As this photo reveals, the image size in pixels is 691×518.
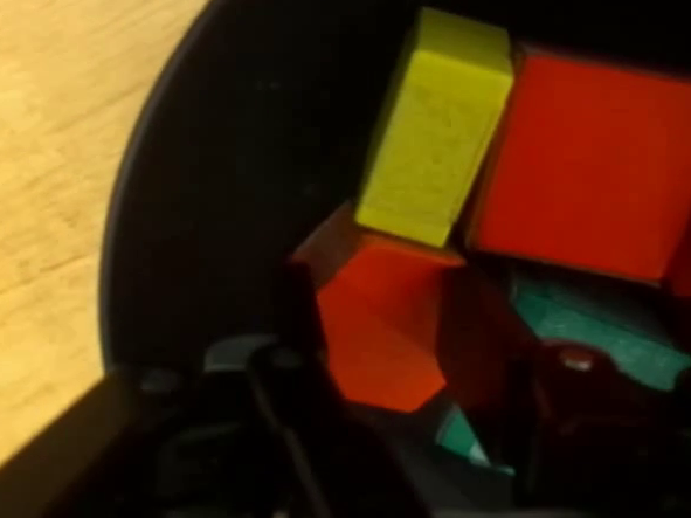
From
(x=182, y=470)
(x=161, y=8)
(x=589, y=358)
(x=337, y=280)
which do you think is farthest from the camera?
(x=161, y=8)

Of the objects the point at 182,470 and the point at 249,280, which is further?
the point at 249,280

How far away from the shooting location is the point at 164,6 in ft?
0.61

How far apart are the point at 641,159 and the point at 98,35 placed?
116 mm

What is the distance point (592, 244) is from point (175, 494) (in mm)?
93

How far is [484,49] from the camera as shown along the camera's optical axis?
0.507 feet

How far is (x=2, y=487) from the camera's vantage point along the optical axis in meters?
0.09

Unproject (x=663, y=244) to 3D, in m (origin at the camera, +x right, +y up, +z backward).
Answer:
(0.059, 0.003, -0.169)

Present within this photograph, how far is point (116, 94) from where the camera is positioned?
19.4 centimetres

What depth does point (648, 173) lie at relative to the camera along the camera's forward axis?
0.534 ft

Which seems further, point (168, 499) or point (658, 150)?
point (658, 150)

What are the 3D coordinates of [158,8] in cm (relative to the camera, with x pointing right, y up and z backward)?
(-4.1, 5.5, -18.6)

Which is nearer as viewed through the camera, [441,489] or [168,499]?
[168,499]

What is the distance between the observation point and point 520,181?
16.0 cm

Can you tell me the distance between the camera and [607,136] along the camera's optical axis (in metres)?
0.16

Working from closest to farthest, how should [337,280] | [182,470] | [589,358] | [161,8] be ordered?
[182,470]
[589,358]
[337,280]
[161,8]

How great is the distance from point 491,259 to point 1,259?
0.400 ft

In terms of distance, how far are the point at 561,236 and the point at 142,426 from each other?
0.09 m

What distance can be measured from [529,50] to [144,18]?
0.09m

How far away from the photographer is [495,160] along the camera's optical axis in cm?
15.8

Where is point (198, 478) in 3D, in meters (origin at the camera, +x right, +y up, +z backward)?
(-0.020, -0.030, -0.117)

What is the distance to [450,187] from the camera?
15.8 centimetres

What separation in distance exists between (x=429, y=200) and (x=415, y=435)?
6.0 centimetres
